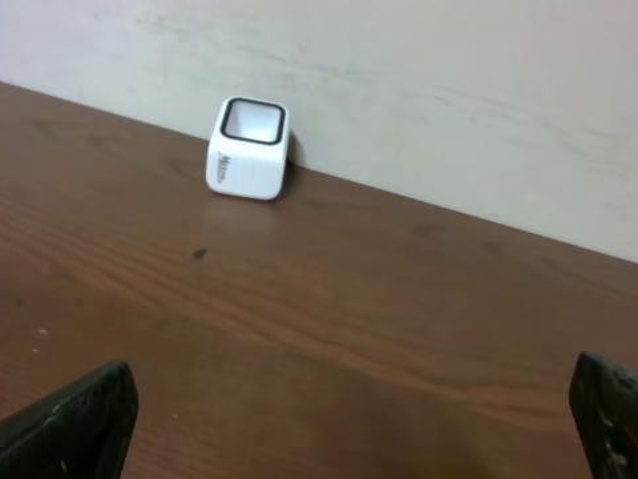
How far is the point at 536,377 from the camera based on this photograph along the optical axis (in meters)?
0.348

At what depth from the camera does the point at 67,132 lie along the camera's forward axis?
58.8 cm

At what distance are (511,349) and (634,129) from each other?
1.104 feet

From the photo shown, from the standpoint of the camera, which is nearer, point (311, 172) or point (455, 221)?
point (455, 221)

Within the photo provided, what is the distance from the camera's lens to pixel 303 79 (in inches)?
22.71

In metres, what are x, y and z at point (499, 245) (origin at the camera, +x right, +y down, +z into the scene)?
(0.229, 0.008, 0.534)

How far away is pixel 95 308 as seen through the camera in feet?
1.094

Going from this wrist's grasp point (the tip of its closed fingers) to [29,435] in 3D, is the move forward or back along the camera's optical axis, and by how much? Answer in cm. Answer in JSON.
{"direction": "back", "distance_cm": 2.6}

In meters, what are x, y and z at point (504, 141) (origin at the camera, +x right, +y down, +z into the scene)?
(0.240, -0.126, 0.542)

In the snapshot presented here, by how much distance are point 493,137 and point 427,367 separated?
34.2cm

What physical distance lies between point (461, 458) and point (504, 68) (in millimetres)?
438

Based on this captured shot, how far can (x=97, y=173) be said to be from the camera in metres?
0.508

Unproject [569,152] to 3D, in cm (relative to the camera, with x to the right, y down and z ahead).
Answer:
(31.9, -11.1, 52.6)

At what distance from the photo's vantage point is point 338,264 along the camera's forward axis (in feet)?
1.435

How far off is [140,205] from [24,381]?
8.98 inches

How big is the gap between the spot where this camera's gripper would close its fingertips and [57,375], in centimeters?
25.5

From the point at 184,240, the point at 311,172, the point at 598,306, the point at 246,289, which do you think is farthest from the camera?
the point at 311,172

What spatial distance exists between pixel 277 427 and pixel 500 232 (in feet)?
1.384

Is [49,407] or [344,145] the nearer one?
[49,407]

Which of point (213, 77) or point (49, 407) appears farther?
point (213, 77)

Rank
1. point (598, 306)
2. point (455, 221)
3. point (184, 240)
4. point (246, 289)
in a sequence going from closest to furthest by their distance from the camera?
point (246, 289), point (184, 240), point (598, 306), point (455, 221)

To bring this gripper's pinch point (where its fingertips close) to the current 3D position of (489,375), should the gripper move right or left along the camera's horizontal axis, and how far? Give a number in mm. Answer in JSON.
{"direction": "right", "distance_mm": 133}

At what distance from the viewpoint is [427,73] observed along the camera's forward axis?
0.531 meters

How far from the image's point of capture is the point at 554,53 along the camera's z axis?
1.587 feet

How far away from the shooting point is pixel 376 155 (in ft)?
1.957

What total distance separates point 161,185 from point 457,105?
0.376 m

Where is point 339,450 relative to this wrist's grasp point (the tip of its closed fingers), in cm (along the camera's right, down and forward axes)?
(0.7, 9.6, 17.1)
